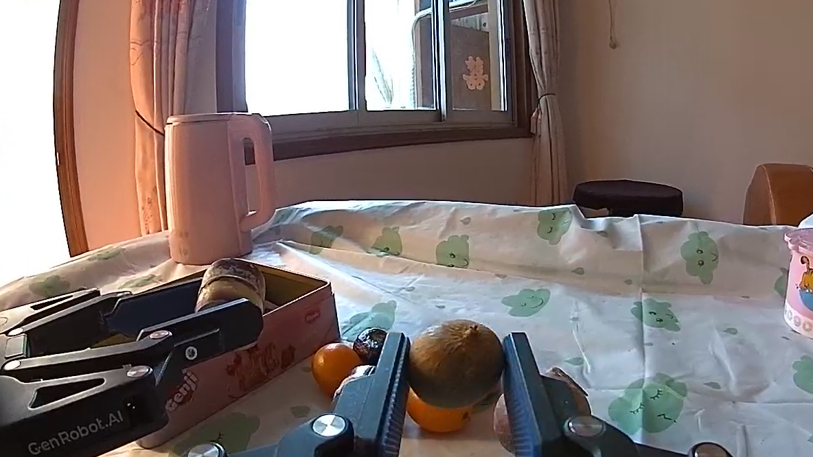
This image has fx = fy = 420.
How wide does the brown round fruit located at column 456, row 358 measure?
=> 25 millimeters
